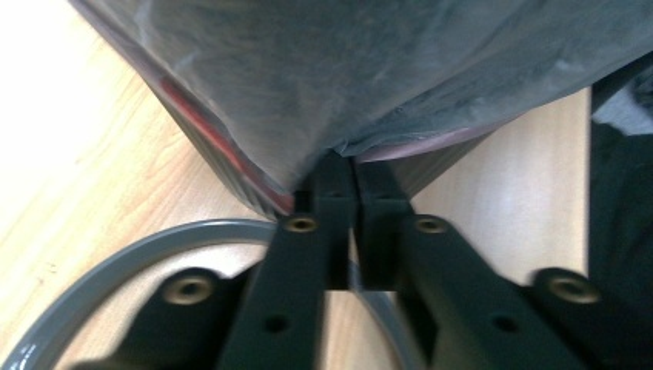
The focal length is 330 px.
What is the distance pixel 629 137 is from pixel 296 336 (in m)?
0.42

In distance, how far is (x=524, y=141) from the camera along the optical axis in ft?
0.94

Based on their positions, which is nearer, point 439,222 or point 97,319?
point 439,222

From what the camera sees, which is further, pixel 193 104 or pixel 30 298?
pixel 30 298

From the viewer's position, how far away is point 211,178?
10.00 inches

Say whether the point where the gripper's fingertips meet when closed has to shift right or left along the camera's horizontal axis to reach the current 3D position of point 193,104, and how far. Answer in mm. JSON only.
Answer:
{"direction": "left", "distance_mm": 52}

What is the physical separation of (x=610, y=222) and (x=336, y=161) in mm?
287

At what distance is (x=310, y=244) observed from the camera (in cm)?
7.2

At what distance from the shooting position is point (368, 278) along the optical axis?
0.298 ft

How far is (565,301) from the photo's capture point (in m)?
0.06

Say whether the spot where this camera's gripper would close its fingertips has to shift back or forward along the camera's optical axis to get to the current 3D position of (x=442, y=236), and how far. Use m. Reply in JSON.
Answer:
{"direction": "back", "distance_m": 0.038}

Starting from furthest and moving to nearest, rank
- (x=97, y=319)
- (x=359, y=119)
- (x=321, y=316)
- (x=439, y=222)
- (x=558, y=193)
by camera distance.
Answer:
(x=558, y=193)
(x=97, y=319)
(x=359, y=119)
(x=439, y=222)
(x=321, y=316)

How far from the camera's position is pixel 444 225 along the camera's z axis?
78mm

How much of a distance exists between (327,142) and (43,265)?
0.23 metres

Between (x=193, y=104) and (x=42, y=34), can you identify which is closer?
(x=193, y=104)

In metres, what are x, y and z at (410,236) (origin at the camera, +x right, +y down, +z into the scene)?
(0.019, 0.012, 0.075)

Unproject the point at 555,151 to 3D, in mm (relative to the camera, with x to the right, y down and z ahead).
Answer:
(198, -28, 284)

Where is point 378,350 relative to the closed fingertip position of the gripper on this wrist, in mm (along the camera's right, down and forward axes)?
(24, 102, 105)

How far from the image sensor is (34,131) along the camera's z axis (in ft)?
0.85

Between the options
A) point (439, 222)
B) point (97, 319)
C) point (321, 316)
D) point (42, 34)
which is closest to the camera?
point (321, 316)

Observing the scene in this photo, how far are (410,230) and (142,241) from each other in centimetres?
20.5

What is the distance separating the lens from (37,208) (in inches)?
9.30

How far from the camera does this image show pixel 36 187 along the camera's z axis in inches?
9.53

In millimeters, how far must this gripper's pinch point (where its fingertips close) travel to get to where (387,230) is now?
26

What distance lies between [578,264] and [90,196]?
366mm

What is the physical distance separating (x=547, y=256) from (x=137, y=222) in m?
0.30

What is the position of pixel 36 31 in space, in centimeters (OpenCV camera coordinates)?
(-25.6, -13.5, 29.4)
